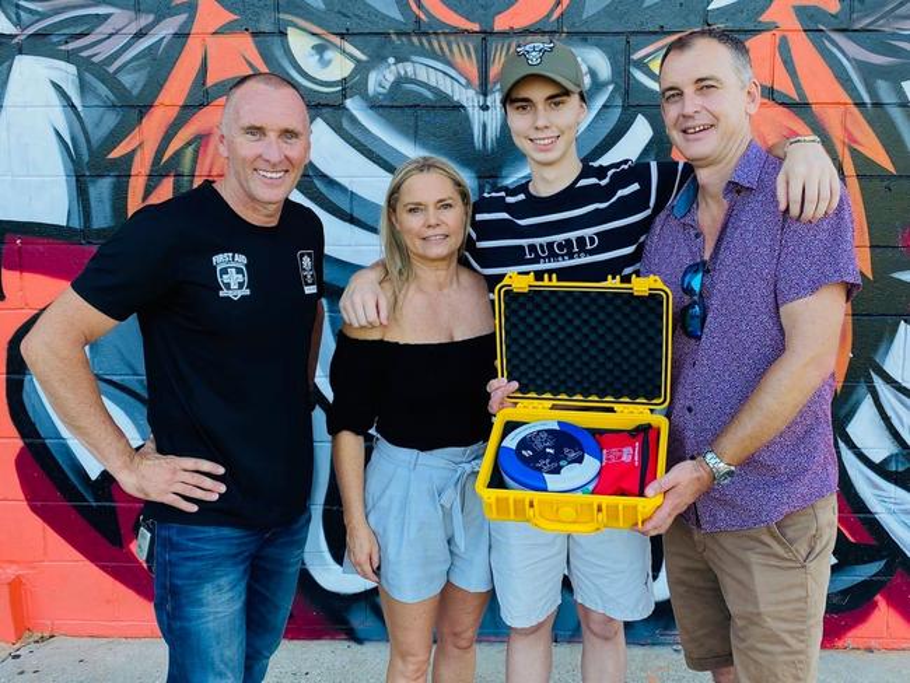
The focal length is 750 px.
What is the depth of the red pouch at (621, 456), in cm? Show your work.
Endpoints: (639, 426), (639, 496)
Physical size ≈ 18.5 cm
Size in the image = 496 - 426 = 70 px
Distance from the camera = focal length · physical size / size in the image = 750 · 18.5 / 70 = 198.2 cm
